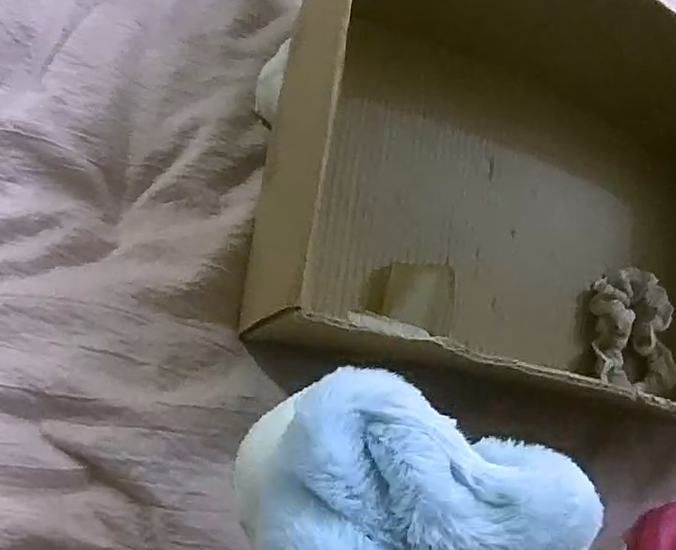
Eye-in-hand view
Q: Would you say the fluffy light-blue plush cloth seen at (418, 510) lies more than 2.1 inches from where the camera is? Yes or no?
A: yes
Q: Of the surface at (195, 400) and the taupe scrunchie seen at (630, 326), which lies nearer to the camera?
A: the surface at (195, 400)
Q: i need the depth for the pink bedspread seen at (22, 275)
No need to be exact.
A: 8 inches
Q: Answer this for the image: the surface at (624, 242) closer to the camera than the surface at (495, 493)? Yes or no?
A: no
Q: how far away is the taupe scrunchie seen at (630, 326) from the pink bedspread seen at (22, 275)
No need to be exact.
A: 12 inches
